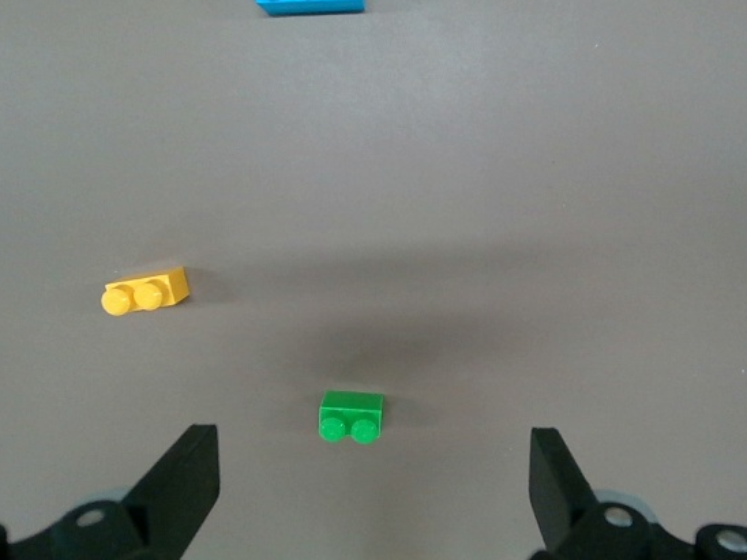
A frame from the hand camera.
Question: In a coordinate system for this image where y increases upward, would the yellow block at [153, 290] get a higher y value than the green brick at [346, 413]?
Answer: yes

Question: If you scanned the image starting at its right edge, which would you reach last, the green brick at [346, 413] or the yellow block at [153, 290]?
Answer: the yellow block

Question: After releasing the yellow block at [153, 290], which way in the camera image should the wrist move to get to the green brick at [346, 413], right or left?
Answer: right

